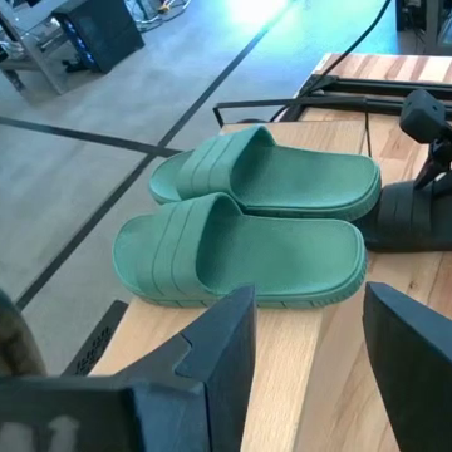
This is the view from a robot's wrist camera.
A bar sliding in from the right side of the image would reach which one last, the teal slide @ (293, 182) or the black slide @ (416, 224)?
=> the teal slide
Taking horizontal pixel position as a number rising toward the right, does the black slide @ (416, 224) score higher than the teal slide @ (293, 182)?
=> yes
